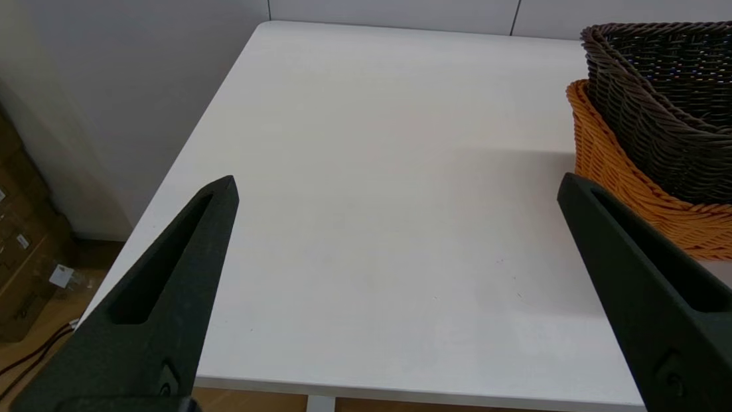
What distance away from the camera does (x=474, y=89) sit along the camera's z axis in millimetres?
584

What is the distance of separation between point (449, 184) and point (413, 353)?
0.632 ft

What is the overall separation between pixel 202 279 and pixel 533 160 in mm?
446

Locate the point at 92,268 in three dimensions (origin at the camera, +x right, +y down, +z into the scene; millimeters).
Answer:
(-724, 165, 1139)

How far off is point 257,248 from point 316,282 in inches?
2.44

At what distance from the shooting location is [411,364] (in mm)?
293

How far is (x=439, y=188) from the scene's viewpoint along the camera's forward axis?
429 millimetres

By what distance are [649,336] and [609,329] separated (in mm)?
281

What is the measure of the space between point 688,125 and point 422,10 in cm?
51.2

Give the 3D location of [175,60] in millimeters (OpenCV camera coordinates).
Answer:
(-343, -262, 774)

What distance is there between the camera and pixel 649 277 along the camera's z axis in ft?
0.266

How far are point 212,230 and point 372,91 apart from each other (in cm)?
49.0

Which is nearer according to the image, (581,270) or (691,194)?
(691,194)

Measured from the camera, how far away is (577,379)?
291 mm

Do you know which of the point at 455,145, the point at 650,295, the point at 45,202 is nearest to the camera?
the point at 650,295

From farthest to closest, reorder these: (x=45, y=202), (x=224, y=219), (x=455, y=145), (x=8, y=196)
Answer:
1. (x=45, y=202)
2. (x=8, y=196)
3. (x=455, y=145)
4. (x=224, y=219)

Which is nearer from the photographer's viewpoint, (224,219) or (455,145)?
(224,219)

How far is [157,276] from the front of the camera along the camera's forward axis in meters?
0.086

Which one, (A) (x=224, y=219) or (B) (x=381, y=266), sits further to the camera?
(B) (x=381, y=266)

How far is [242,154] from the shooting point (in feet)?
1.474

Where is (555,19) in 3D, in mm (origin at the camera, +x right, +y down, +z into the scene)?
(320, -315, 711)

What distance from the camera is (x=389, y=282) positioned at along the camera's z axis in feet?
1.120

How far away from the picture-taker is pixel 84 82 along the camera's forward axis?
813 mm
